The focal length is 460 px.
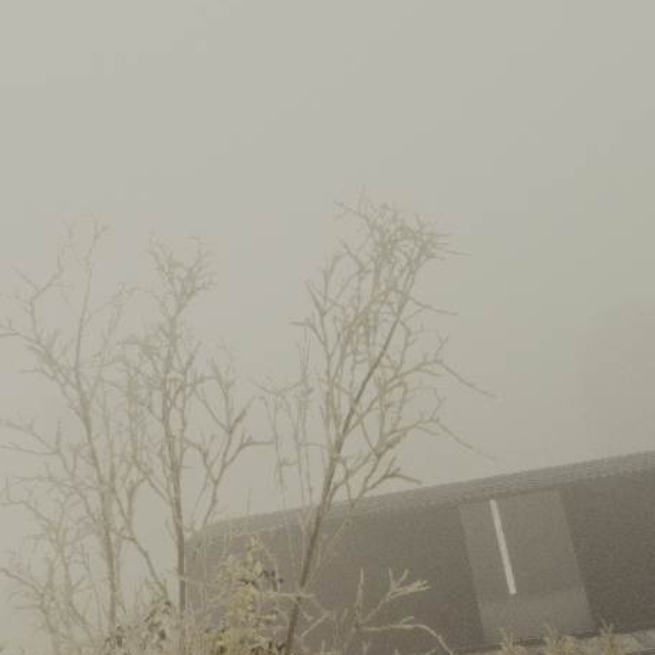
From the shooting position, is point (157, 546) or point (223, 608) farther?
point (157, 546)

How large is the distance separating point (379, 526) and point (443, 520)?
1750 mm

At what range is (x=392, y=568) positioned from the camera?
1233 centimetres

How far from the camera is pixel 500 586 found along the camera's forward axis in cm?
1455

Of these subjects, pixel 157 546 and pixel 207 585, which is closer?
pixel 207 585

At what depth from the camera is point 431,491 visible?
1348cm

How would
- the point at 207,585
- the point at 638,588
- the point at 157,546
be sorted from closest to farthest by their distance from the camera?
the point at 207,585, the point at 638,588, the point at 157,546

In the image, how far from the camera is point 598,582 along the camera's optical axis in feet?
36.7

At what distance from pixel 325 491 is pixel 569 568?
482 inches

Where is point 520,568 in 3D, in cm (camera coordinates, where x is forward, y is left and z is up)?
(1455, -639, -792)

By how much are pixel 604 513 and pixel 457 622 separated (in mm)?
4797

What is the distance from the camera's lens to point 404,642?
38.8 feet

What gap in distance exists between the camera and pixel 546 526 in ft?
48.2

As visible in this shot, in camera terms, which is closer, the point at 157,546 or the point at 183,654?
the point at 183,654

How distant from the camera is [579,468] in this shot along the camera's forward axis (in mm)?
12706

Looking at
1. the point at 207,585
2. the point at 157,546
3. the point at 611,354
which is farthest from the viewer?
the point at 611,354

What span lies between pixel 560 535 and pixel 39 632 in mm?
28733

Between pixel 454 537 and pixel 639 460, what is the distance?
5769 millimetres

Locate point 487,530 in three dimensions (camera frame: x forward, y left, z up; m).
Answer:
(15.04, -5.45, -6.87)
